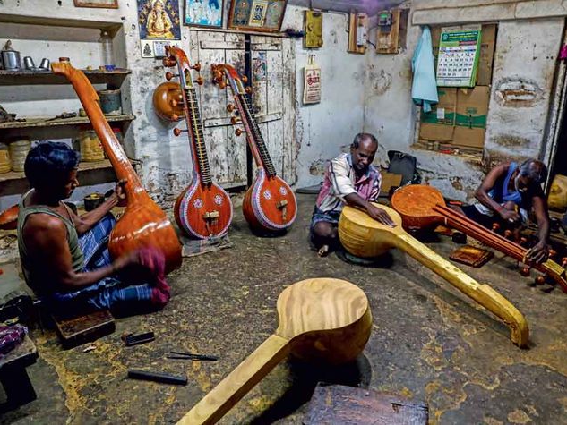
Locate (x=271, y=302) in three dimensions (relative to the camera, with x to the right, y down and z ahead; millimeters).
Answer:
(-84, 661, 3228)

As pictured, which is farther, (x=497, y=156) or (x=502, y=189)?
(x=497, y=156)

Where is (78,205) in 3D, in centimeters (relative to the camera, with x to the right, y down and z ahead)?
(-212, -7, 462)

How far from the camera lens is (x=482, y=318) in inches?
118

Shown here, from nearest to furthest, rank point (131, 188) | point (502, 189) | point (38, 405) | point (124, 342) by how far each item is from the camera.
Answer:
point (38, 405) < point (124, 342) < point (131, 188) < point (502, 189)

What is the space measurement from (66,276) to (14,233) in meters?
1.90

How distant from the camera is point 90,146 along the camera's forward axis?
4390 mm

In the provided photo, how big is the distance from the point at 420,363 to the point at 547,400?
0.66 m

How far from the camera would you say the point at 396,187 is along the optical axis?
5.73 meters

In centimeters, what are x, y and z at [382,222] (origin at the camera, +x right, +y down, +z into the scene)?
(79, 8, 350)

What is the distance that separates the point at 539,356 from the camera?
2605 mm

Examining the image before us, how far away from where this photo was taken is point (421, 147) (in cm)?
604

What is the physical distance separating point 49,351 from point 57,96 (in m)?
2.74

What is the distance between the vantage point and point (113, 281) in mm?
2972

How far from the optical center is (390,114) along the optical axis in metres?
6.21

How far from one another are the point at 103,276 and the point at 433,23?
482cm

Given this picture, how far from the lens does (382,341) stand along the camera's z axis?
9.12 feet

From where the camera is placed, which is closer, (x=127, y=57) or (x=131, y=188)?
(x=131, y=188)

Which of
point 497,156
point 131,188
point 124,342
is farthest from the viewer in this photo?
point 497,156

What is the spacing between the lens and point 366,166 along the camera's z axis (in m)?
3.82

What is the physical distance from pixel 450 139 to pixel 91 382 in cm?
501

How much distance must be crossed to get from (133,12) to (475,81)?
3.92 m

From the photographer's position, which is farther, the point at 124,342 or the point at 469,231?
the point at 469,231
